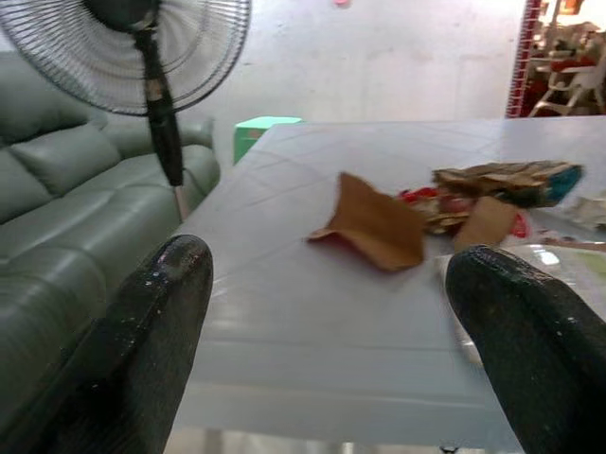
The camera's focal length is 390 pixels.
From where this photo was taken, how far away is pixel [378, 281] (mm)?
about 308 mm
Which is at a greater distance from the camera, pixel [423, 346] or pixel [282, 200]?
pixel [282, 200]
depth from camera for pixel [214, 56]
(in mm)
about 756 mm
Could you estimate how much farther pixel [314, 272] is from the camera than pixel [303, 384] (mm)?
about 103 mm
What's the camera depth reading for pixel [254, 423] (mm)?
about 225 mm
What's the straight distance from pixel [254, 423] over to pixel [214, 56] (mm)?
about 714 mm
